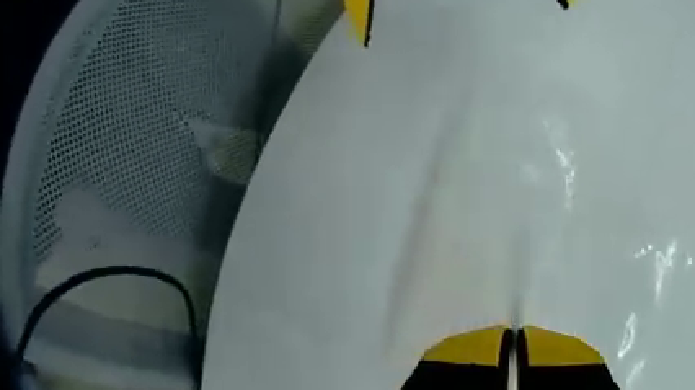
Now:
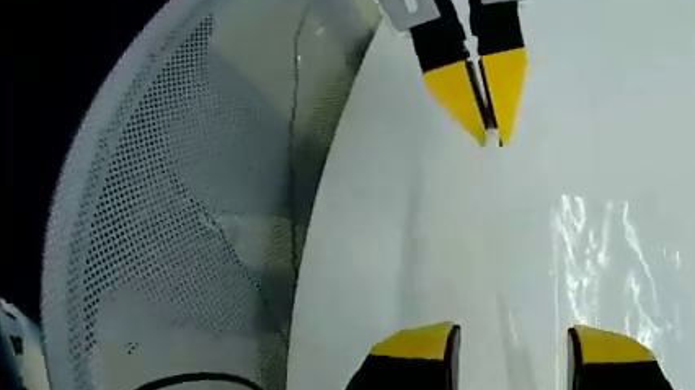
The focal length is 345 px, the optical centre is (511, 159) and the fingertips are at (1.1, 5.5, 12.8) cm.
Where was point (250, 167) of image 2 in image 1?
[225, 73]
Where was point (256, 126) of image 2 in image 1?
[239, 32]
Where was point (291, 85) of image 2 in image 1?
out of view
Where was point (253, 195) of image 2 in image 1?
[223, 101]
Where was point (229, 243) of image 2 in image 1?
[189, 147]
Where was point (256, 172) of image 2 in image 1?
[233, 80]
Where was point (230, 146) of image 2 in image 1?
[210, 48]
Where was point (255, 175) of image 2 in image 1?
[231, 83]
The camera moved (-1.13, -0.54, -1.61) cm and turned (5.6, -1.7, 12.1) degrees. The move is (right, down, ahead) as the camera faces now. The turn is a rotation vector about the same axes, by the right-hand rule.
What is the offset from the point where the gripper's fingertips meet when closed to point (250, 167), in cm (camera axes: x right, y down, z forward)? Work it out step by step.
Match in image 1: (225, 73)
Lens distortion: too large to triangulate
Depth: about 19.8 cm
Right of the camera: about -19.0 cm
Down from the camera: about 0.6 cm
From the fingertips = (right, down, depth) - fingertips = (-19.0, 0.6, 19.8) - (1.1, 5.5, 12.8) = (-20.1, -4.9, 7.0) cm
Would closing now pinch that exact spot? no
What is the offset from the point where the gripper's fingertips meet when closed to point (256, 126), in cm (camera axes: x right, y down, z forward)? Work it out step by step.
Match in image 1: (239, 32)
Lens distortion: too large to triangulate
Depth: about 20.7 cm
Right of the camera: about -19.1 cm
Down from the camera: about -2.5 cm
From the fingertips = (right, down, depth) - fingertips = (-19.1, -2.5, 20.7) - (1.1, 5.5, 12.8) = (-20.2, -8.0, 7.9) cm
Would closing now pinch that exact spot? no
